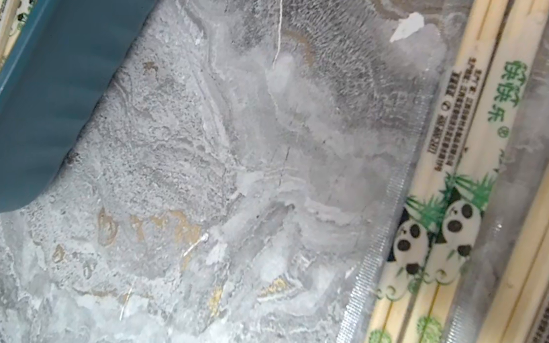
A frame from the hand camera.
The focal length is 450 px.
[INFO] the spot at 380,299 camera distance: 6 in.
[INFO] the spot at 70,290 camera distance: 9 in.
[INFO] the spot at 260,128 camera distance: 7 in.
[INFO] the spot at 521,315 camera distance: 6 in.
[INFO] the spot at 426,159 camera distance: 6 in.
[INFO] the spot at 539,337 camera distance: 6 in.
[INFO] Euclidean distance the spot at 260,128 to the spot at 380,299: 3 in.
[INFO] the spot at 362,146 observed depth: 7 in.
